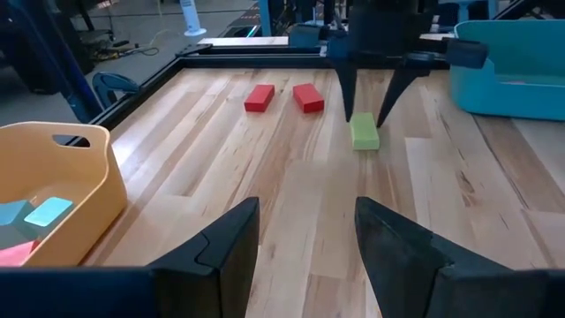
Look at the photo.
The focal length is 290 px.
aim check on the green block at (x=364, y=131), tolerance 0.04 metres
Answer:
No.
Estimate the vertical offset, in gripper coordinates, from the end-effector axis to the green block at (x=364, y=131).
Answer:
0.027 metres down.
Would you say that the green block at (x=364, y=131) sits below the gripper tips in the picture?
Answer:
No.
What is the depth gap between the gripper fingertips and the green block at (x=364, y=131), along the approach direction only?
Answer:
0.237 metres.
